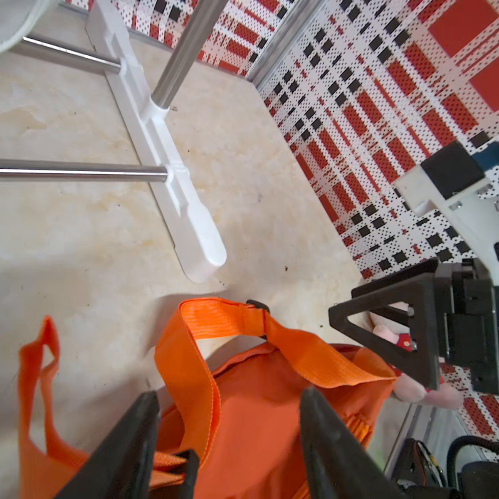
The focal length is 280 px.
Measured left/right from the fingertips, the strap at (205, 317) sits 2.3 centimeters to the left.
In the gripper's forward direction, the gap from the tips to the strap at (205, 317) measures 16.7 centimeters.
